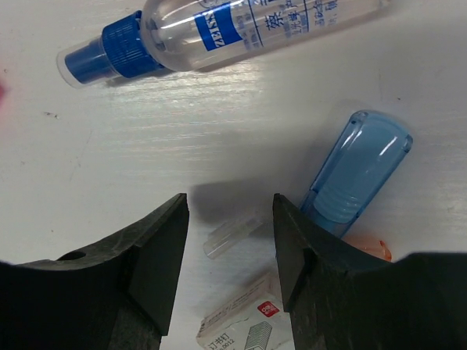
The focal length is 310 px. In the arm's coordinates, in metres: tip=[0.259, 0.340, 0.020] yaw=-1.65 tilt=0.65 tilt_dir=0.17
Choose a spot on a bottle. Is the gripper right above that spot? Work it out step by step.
Bottle: at (199, 23)
Spot straight below the gripper: (231, 199)
Gap right in the image ≈ -0.005 m
Gap up in the image ≈ 0.076 m
Image right, in the arm's axes = (cos(yaw), sin(yaw)) = (cos(-1.65), sin(-1.65)) = (-0.079, -0.997)
Image up, in the arm's axes = (-sin(yaw), cos(yaw)) = (0.997, -0.079)
Move = gap right × image right + gap up × image up = -0.005 × (-0.079, -0.997) + 0.076 × (0.997, -0.079) = (0.076, -0.001) m
Goal = tip + move = (0.259, 0.340) + (0.076, -0.001) = (0.335, 0.339) m
Length of the move = √(0.076² + (-0.001)²) = 0.076 m
Lined up (within 0.02 m)? 0.076 ≥ 0.02, so no
